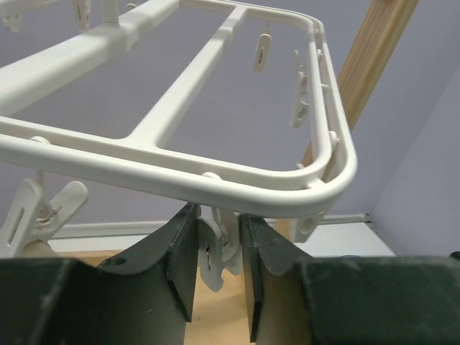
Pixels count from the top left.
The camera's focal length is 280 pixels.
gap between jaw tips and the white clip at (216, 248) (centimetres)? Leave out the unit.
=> 2.3
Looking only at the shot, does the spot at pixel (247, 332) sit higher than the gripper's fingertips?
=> no
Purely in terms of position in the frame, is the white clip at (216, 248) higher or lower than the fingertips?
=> lower
